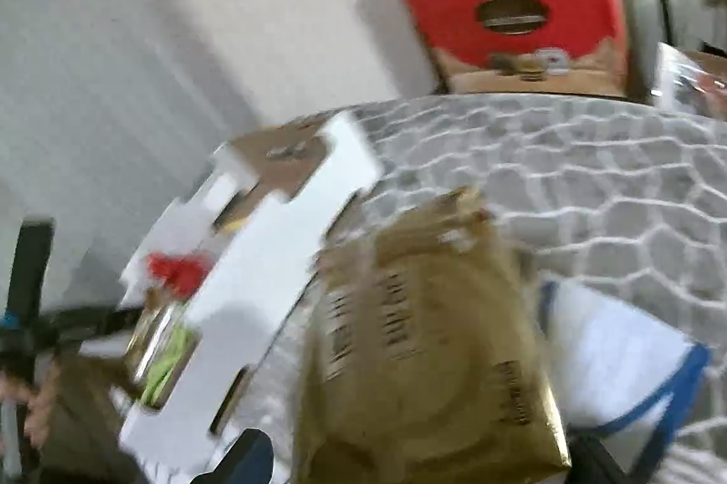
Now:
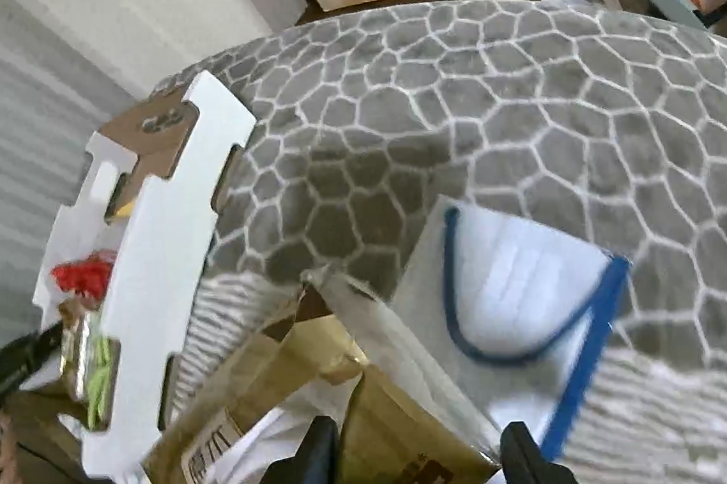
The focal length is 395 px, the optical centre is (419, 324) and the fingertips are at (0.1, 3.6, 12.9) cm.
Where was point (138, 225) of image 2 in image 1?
[251, 233]
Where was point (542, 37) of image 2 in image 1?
[657, 142]
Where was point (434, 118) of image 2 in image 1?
[551, 203]
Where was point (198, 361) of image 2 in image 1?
[271, 382]
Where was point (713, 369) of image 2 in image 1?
out of view
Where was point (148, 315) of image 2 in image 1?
[235, 322]
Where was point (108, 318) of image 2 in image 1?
[193, 313]
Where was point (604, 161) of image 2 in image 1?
[704, 266]
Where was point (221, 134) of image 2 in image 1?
[344, 178]
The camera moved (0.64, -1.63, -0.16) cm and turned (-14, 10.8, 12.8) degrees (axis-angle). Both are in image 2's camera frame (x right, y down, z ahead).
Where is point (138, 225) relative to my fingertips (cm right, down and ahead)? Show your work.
Same point in image 1: (251, 233)
Lens distortion: too large to triangulate
Depth ≈ 16.9 cm
Right of the camera ≈ -15.2 cm
Down from the camera ≈ -5.4 cm
From the fingertips = (right, down, depth) − fingertips = (-15.2, -5.4, 16.9) − (0.1, 3.6, 12.9) = (-15.3, -9.0, 4.0) cm
Between the fingers? no
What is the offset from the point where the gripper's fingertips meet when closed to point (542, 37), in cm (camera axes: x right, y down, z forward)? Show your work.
Same point in image 1: (657, 142)
Lens distortion: too large to triangulate
Depth ≈ 19.2 cm
Right of the camera ≈ 7.8 cm
Down from the camera ≈ -18.1 cm
From the fingertips = (right, down, depth) − fingertips = (7.8, -18.1, 19.2) − (0.1, 3.6, 12.9) = (7.7, -21.7, 6.3) cm
Between the fingers? no
